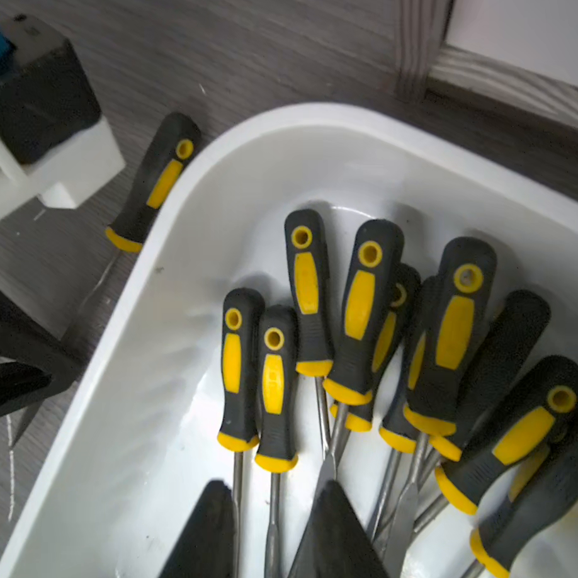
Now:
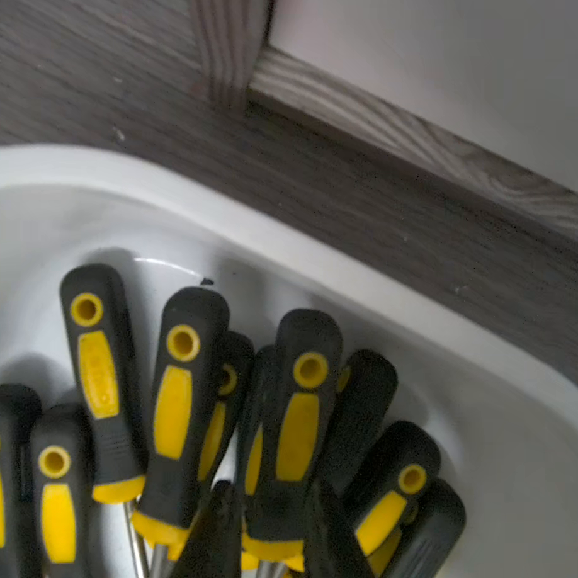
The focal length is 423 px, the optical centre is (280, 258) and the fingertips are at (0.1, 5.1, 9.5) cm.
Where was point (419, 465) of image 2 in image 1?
[569, 387]
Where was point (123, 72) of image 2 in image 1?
[333, 78]
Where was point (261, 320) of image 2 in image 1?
[426, 258]
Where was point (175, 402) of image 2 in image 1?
[361, 295]
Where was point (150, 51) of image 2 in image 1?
[352, 62]
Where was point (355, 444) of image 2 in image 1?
[507, 360]
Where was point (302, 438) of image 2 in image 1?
[458, 333]
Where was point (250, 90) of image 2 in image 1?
[429, 79]
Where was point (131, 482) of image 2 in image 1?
[322, 363]
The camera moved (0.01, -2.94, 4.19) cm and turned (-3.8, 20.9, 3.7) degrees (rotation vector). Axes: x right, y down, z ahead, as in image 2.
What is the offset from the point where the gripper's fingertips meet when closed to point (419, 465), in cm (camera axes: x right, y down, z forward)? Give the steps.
Same point in image 1: (569, 387)
Lens distortion: small
Without the rotation = (569, 387) rotated by (3.8, -20.9, -3.7) degrees = (384, 328)
Parallax in y = 328 - 465 = -137 px
Pixels from centre = 328 - 258 = 70 px
Depth = (focal length × move down - pixels from centre × move ahead) / parallax = (423 × (-2.94) - 70 × 4.19) / (-137) = (-1243.62 - 293.3) / (-137) = -1536.92 / (-137) = 11.2 cm
Right of the camera ≈ 3.7 cm
Down from the camera ≈ 5.1 cm
Offset = (right, down, depth) - fingertips = (3.7, 5.1, 11.2) - (0.1, 5.1, 9.5) = (3.6, 0.0, 1.7) cm
Is that point where the fingertips would close? no
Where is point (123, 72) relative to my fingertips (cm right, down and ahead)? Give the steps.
Same point in image 1: (333, 78)
Lens distortion: small
Without the rotation = (333, 78) rotated by (3.8, -20.9, -3.7) degrees = (162, 40)
Parallax in x = 162 - 123 = 39 px
Pixels from centre = 162 - 280 = -118 px
Depth = (focal length × move right - pixels from centre × move ahead) / parallax = (423 × 0.01 - (-118) × 4.19) / 39 = (4.23 - (-494.42)) / 39 = 498.65 / 39 = 12.8 cm
Right of the camera ≈ -4.7 cm
Down from the camera ≈ -5.3 cm
Offset = (right, down, depth) - fingertips = (-4.7, -5.3, 12.8) - (0.1, 5.1, 9.5) = (-4.8, -10.4, 3.3) cm
Is that point where the fingertips would close? no
